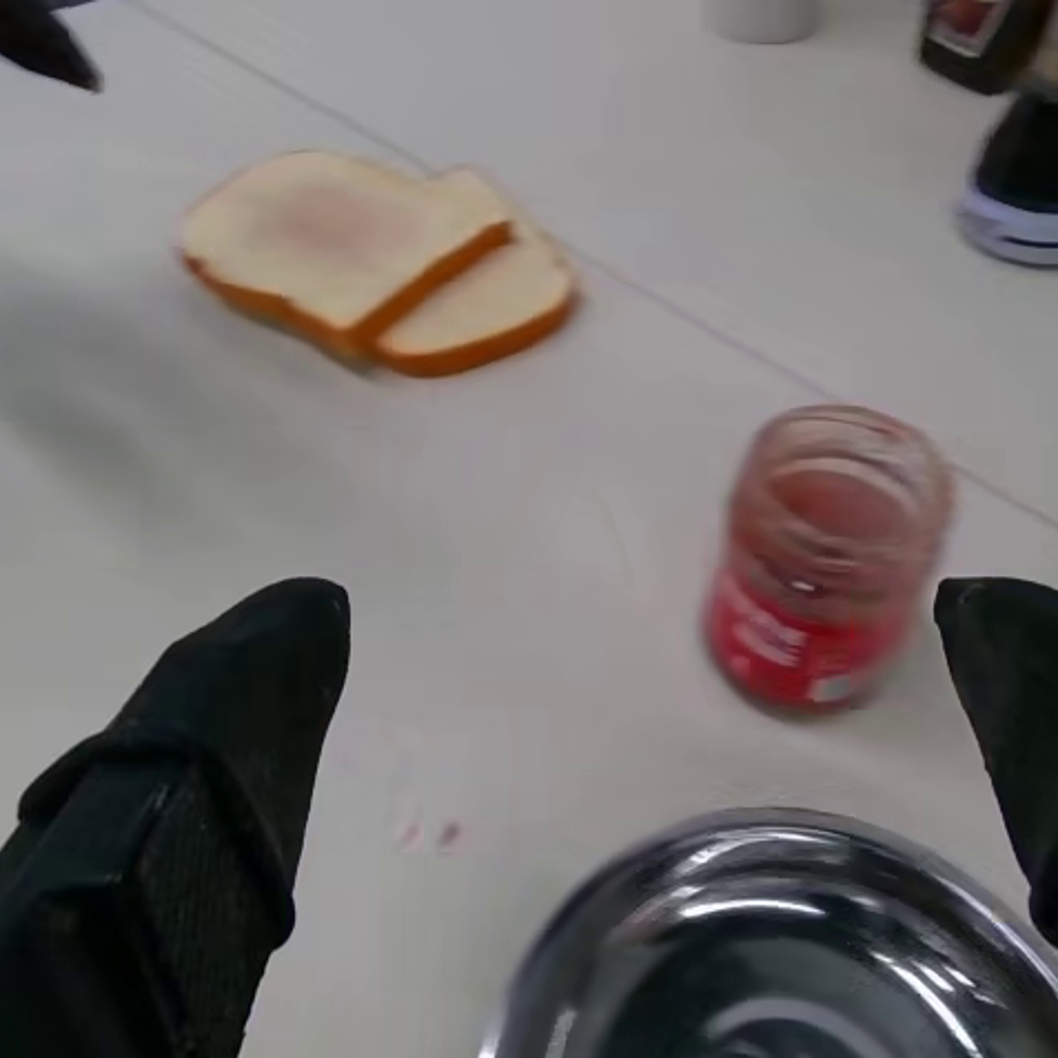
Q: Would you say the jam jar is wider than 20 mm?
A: Yep
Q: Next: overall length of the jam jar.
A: 91 mm
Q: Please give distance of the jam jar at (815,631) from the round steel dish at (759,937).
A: 79 mm
